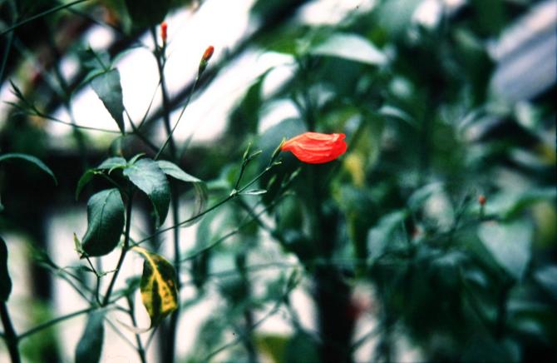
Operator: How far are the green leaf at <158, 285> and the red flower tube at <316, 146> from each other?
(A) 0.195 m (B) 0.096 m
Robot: B
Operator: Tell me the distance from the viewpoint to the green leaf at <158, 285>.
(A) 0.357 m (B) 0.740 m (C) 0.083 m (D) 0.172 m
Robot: A
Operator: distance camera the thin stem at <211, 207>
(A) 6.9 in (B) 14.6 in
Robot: B
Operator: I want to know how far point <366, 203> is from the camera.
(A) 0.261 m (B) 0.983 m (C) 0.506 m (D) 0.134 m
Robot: C
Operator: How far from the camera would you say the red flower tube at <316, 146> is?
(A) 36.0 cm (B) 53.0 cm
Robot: A
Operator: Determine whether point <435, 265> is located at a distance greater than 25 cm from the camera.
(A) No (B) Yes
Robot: B
